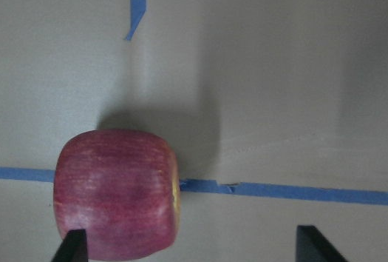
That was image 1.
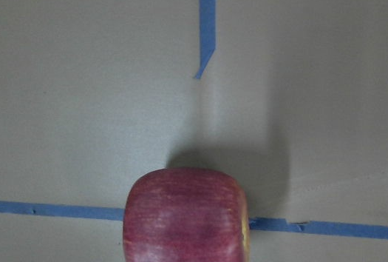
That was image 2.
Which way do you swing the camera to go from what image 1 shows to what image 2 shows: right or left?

left

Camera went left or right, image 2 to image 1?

right

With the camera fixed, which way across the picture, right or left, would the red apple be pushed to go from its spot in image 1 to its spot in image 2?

right

